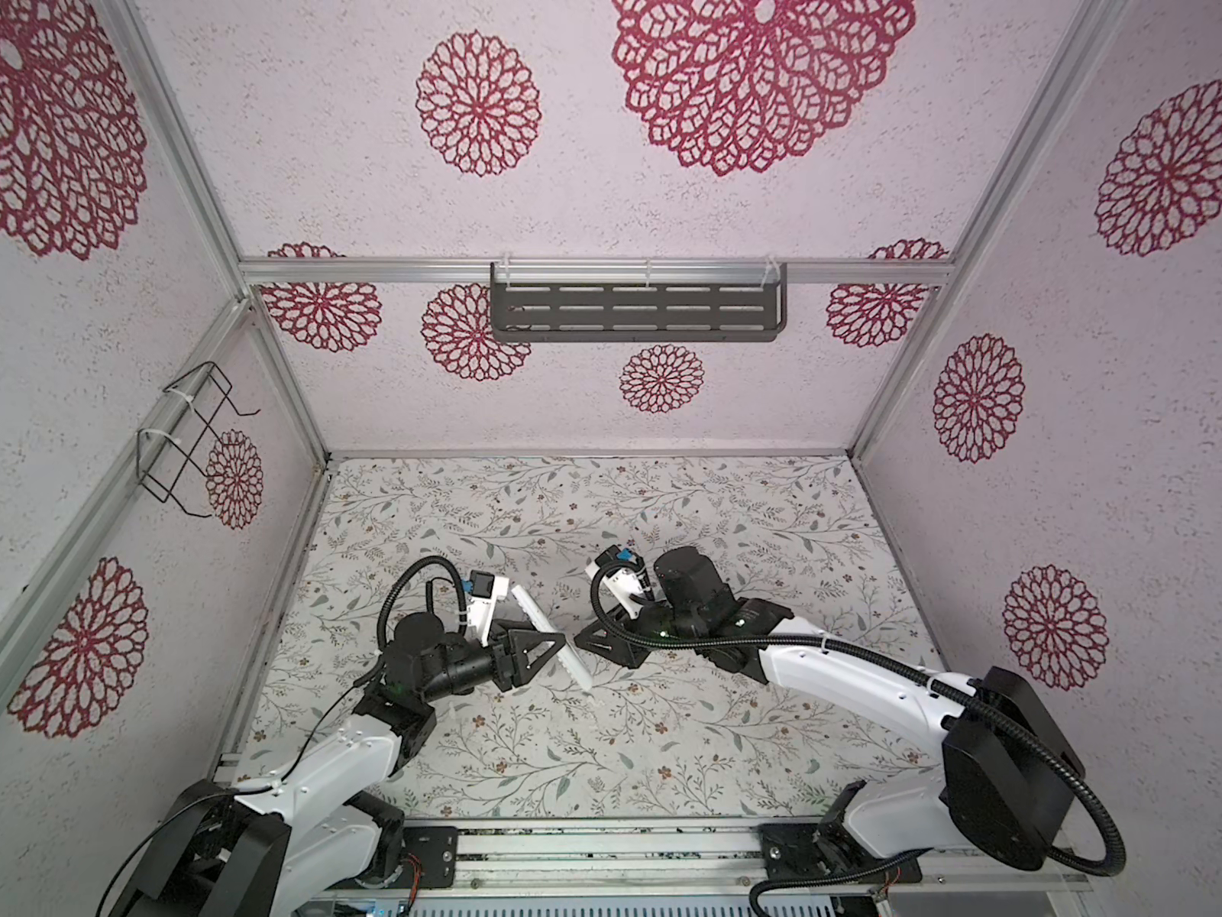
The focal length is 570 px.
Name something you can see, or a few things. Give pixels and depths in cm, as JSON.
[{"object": "aluminium base rail", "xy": [445, 861], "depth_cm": 74.4}]
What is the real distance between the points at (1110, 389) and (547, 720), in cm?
86.8
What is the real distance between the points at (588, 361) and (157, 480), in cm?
73.0
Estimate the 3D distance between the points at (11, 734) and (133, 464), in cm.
31.3
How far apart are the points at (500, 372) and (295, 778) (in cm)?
81.8
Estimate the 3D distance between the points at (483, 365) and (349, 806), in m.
0.779
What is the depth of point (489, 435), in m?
1.246
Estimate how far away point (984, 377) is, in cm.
92.0
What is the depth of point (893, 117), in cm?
79.7
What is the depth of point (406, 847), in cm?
75.3
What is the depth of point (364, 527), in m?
1.112
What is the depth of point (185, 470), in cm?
77.3
